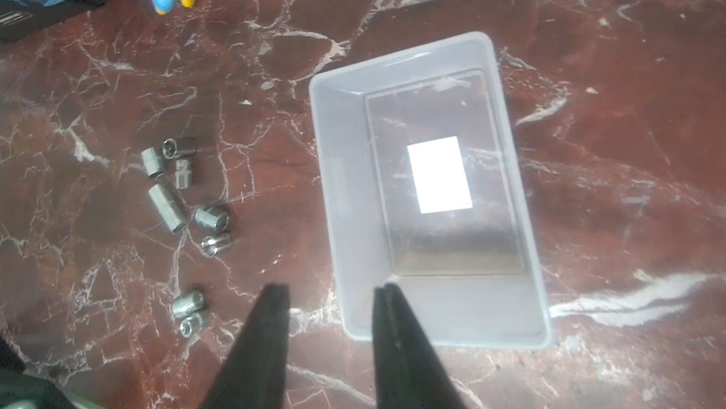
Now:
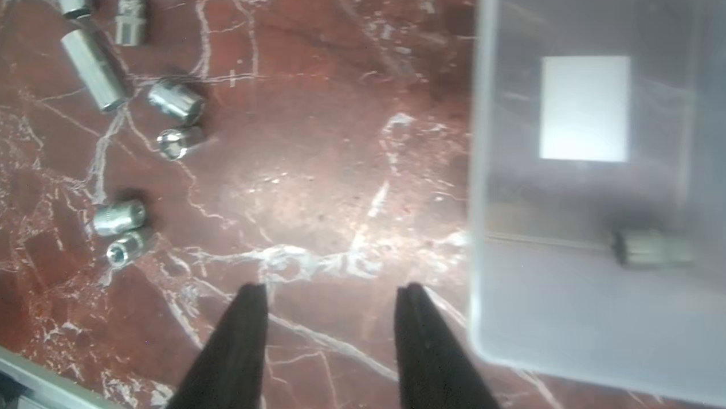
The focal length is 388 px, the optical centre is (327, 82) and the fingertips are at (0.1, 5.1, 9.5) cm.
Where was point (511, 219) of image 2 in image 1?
[418, 261]
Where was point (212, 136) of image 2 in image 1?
[236, 237]
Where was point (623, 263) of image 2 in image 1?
[489, 279]
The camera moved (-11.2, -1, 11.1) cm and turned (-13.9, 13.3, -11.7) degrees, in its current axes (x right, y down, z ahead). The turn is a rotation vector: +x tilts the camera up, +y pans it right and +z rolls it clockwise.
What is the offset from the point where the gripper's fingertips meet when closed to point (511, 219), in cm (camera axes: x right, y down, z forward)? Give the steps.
Match in image 1: (418, 261)
Lens distortion: small
Corrected for the turn = (418, 261) rotated by (13.9, -13.3, 11.7) degrees = (298, 159)
Shift in x = 298 − 511 = -213 px
Pixels from centre = 298 − 327 = -29 px
Depth = (focal length × move right − pixels from centre × move ahead) ÷ shift = (388 × (-11.2) − (-29) × 11.1) ÷ (-213) = (-4345.6 − (-321.9)) ÷ (-213) = -4023.7 ÷ (-213) = 18.9 cm
Right of the camera ≈ 9.0 cm
Down from the camera ≈ 6.3 cm
From the fingertips = (right, down, depth) − fingertips = (9.0, 6.3, 18.9) − (0.1, 5.1, 9.5) = (8.9, 1.2, 9.4) cm
Would the fingertips close on that exact spot? no
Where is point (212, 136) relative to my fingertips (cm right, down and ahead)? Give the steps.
Match in image 1: (236, 237)
Lens distortion: small
Corrected for the turn = (236, 237) rotated by (13.9, -13.3, 11.7) degrees = (121, 114)
Shift in x = 121 − 212 = -91 px
Pixels from centre = 121 − 327 = -206 px
Depth = (focal length × move right − pixels from centre × move ahead) ÷ shift = (388 × (-11.2) − (-206) × 11.1) ÷ (-91) = (-4345.6 − (-2286.6)) ÷ (-91) = -2059 ÷ (-91) = 22.6 cm
Right of the camera ≈ -6.7 cm
Down from the camera ≈ 2.9 cm
From the fingertips = (right, down, depth) − fingertips = (-6.7, 2.9, 22.6) − (0.1, 5.1, 9.5) = (-6.8, -2.2, 13.1) cm
Would the fingertips close on that exact spot? no
